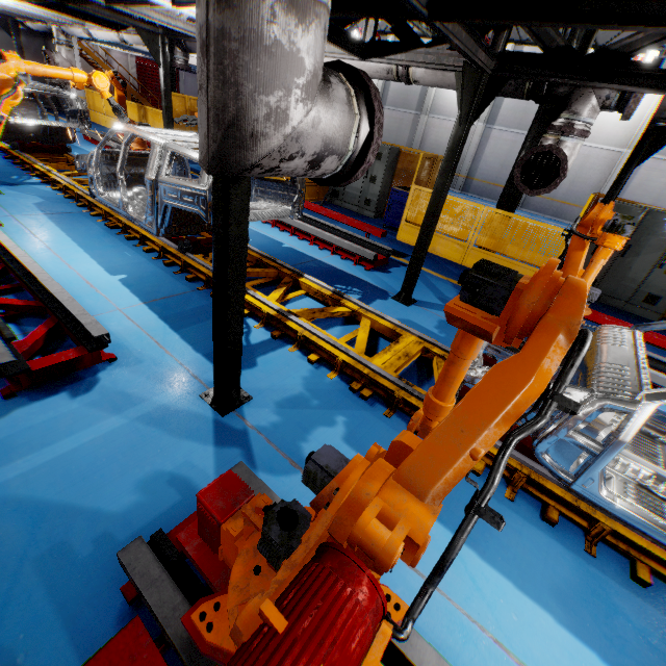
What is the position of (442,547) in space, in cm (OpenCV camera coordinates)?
(83, 162, 251)

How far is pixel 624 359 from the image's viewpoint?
110 inches

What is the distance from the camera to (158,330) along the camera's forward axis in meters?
4.05

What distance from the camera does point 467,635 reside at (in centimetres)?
208

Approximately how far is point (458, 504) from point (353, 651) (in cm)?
214

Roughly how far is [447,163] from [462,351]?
4.03m

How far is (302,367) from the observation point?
3.97 meters

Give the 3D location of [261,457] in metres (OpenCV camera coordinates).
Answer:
(-0.61, 1.07, 2.86)

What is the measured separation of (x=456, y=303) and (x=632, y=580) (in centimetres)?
283

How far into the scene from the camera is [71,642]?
174 centimetres

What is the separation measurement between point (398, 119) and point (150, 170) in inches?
965

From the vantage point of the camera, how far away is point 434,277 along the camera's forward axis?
754 centimetres

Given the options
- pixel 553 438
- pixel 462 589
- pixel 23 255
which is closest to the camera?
pixel 462 589

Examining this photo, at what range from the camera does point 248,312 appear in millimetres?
4656

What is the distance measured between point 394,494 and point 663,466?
11.5 ft

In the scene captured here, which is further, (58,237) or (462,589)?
(58,237)

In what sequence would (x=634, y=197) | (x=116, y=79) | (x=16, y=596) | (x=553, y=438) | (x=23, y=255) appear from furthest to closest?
1. (x=634, y=197)
2. (x=116, y=79)
3. (x=23, y=255)
4. (x=553, y=438)
5. (x=16, y=596)

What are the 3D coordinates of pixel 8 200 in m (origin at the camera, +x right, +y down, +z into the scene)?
(-6.46, -2.64, 6.63)

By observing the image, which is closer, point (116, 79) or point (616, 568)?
point (616, 568)

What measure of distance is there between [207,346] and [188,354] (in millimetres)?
251

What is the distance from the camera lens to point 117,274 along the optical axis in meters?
5.00

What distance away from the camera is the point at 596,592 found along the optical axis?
244cm

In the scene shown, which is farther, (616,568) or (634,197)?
(634,197)
